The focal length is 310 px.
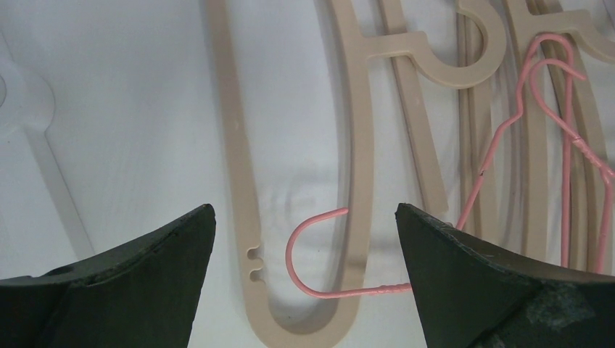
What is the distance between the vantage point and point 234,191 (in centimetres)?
22.9

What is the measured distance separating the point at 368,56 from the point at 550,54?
6.45 inches

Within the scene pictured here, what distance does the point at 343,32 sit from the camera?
24.8 cm

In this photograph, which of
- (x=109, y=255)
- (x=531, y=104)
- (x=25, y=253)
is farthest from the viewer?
(x=531, y=104)

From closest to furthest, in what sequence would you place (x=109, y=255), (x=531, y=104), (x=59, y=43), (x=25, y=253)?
1. (x=109, y=255)
2. (x=25, y=253)
3. (x=59, y=43)
4. (x=531, y=104)

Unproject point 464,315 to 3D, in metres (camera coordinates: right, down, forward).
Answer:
(0.043, 0.039, 0.086)

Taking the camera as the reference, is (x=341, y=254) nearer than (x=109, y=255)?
No

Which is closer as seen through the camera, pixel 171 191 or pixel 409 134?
pixel 171 191

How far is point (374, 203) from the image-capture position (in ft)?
0.79

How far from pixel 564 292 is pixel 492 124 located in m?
0.24

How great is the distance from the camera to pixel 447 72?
0.826 ft

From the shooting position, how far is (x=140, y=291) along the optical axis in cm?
8.4

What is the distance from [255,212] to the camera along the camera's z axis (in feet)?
0.75

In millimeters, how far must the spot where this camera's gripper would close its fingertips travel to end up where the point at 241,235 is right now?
93

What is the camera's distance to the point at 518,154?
0.839 feet

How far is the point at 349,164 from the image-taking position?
0.24m

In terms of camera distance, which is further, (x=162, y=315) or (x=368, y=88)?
(x=368, y=88)

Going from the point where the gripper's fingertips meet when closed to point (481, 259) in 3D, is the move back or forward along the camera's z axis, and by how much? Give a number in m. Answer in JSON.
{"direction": "back", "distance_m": 0.068}

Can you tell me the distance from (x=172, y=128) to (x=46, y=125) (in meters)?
0.08

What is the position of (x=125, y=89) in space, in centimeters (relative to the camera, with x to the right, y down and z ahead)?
(-13.7, -6.4, 23.1)

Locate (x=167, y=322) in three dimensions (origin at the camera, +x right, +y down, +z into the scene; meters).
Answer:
(-0.046, 0.048, 0.100)

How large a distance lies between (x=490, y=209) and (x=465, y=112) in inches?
3.22

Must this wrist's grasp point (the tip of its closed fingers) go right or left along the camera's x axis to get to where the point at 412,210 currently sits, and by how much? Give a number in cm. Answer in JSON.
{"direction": "right", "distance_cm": 4.5}

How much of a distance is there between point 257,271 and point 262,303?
22mm

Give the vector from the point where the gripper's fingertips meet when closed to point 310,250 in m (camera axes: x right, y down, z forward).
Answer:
(0.002, 0.038, 0.082)

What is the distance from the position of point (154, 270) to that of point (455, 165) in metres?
0.23

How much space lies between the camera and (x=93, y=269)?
0.244 ft
